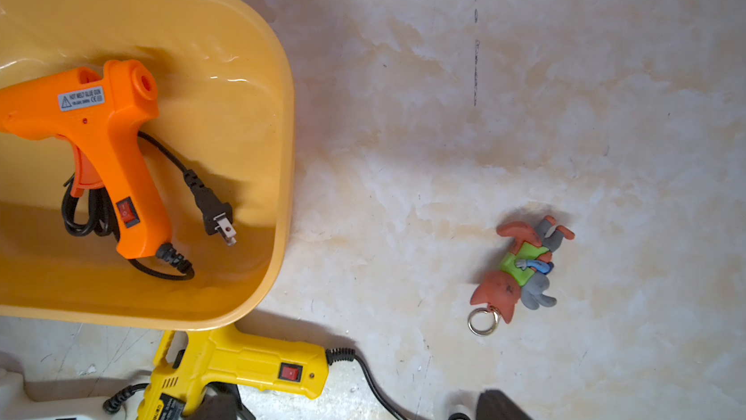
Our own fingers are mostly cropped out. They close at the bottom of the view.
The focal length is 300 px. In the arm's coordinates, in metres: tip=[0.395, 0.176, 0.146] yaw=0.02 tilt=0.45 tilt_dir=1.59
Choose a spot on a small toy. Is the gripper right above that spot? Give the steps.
Small toy: pixel (508, 285)
Going straight down, the gripper lands at: (352, 315)
Error right in the picture ≈ 0.107 m
Error up in the picture ≈ 0.027 m
Picture right, in the arm's axes = (cos(yaw), sin(yaw)) = (cos(0.02), sin(0.02)) = (1.000, 0.020)
Picture up, in the arm's axes = (-sin(yaw), cos(yaw)) = (-0.020, 1.000)
Move = error right × picture right + error up × picture up = 0.107 × (1.000, 0.020) + 0.027 × (-0.020, 1.000) = (0.106, 0.029) m
New position = tip + move = (0.395, 0.176) + (0.106, 0.029) = (0.501, 0.205) m
Distance to move = √(0.106² + 0.029²) = 0.110 m
Lined up (within 0.02 m)? 0.110 ≥ 0.02, so no
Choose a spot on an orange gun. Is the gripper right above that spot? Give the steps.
Orange gun: pixel (75, 106)
Going straight down, the gripper lands at: (352, 315)
Error right in the picture ≈ -0.164 m
Error up in the picture ≈ 0.124 m
Picture right, in the arm's axes = (cos(yaw), sin(yaw)) = (cos(0.02), sin(0.02)) = (1.000, 0.020)
Picture up, in the arm's axes = (-sin(yaw), cos(yaw)) = (-0.020, 1.000)
Move = error right × picture right + error up × picture up = -0.164 × (1.000, 0.020) + 0.124 × (-0.020, 1.000) = (-0.166, 0.121) m
New position = tip + move = (0.395, 0.176) + (-0.166, 0.121) = (0.229, 0.297) m
Distance to move = √((-0.166)² + 0.121²) = 0.205 m
Lined up (within 0.02 m)? 0.205 ≥ 0.02, so no
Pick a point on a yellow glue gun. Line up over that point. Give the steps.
Yellow glue gun: pixel (230, 357)
Going straight down, the gripper lands at: (352, 315)
Error right in the picture ≈ -0.084 m
Error up in the picture ≈ -0.020 m
Picture right, in the arm's axes = (cos(yaw), sin(yaw)) = (cos(0.02), sin(0.02)) = (1.000, 0.020)
Picture up, in the arm's axes = (-sin(yaw), cos(yaw)) = (-0.020, 1.000)
Move = error right × picture right + error up × picture up = -0.084 × (1.000, 0.020) + (-0.020) × (-0.020, 1.000) = (-0.084, -0.022) m
New position = tip + move = (0.395, 0.176) + (-0.084, -0.022) = (0.311, 0.154) m
Distance to move = √((-0.084)² + (-0.022)²) = 0.087 m
Lined up already (within 0.02 m)? 0.087 ≥ 0.02, so no
